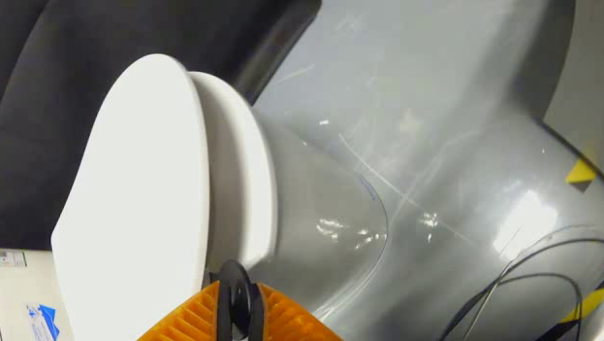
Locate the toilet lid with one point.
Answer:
(138, 205)

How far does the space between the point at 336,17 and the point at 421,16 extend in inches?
9.36

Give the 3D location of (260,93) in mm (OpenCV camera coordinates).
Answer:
(-111, -244, 853)

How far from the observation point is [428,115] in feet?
1.821

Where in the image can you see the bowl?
(328, 225)

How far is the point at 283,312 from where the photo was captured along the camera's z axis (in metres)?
0.117

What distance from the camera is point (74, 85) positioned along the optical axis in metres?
0.525

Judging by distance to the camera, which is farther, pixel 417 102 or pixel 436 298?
pixel 417 102

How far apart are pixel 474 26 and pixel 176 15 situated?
2.101ft

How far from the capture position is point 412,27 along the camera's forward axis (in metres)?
0.596

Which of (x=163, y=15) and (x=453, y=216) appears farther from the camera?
(x=163, y=15)

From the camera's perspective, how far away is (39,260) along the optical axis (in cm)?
41.4

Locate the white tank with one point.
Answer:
(12, 326)

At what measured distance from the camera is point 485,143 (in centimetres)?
47.9

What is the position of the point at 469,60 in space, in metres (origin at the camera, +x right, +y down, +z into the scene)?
(0.333, -0.229, 0.515)

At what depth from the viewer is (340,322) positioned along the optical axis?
56.5 centimetres

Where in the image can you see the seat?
[243, 176]

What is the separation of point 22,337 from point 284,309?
0.476 metres

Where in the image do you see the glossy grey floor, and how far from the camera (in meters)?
(433, 88), 0.556 meters

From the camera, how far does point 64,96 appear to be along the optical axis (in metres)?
0.522

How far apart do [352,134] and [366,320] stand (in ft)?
1.386
